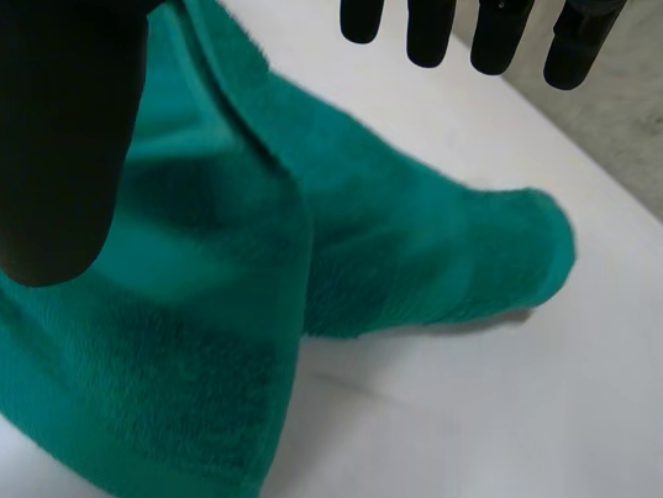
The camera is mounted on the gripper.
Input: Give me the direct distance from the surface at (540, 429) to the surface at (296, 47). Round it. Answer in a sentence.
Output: It's about 34 centimeters.
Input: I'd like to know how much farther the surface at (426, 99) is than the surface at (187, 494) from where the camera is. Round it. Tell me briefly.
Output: 30 centimeters, approximately.
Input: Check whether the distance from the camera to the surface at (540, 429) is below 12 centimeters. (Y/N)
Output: N.
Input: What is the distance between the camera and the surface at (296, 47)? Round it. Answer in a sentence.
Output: I'd estimate 41 centimeters.
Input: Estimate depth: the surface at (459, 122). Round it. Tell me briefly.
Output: Roughly 46 centimeters from the viewpoint.
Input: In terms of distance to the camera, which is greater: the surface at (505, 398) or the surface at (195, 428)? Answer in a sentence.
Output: The surface at (505, 398) is farther.
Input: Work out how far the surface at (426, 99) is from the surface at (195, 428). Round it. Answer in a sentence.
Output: I'd say 38 centimeters.
